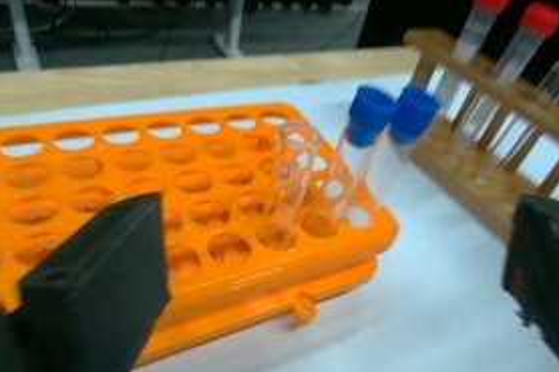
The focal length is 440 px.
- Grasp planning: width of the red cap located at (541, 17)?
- Measured across, the red cap located at (541, 17) comes to 2.1 centimeters.
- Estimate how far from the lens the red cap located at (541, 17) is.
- The red cap located at (541, 17) lies at roughly 26.0 centimeters from the camera.
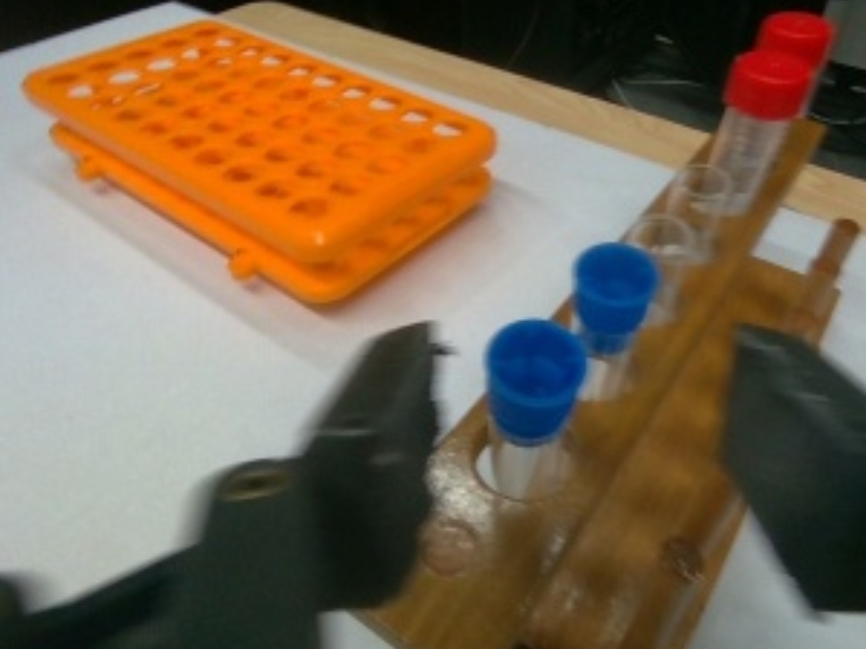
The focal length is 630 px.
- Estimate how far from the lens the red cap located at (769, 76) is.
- The red cap located at (769, 76) lies at roughly 16.4 centimeters from the camera.
